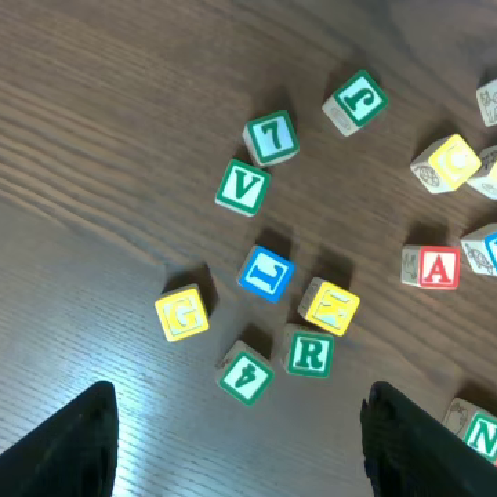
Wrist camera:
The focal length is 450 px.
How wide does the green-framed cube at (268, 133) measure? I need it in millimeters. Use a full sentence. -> The green-framed cube at (268, 133) measures 34 mm across.
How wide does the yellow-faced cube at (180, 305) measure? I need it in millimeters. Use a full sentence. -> The yellow-faced cube at (180, 305) measures 30 mm across.
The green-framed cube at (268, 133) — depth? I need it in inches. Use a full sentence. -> The green-framed cube at (268, 133) sits 12.0 in from the camera.
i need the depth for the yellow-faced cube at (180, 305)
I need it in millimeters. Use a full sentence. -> Looking through the camera, the yellow-faced cube at (180, 305) is about 305 mm away.
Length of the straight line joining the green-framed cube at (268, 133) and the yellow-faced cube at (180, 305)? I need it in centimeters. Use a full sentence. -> The straight-line distance between the green-framed cube at (268, 133) and the yellow-faced cube at (180, 305) is 13.2 cm.
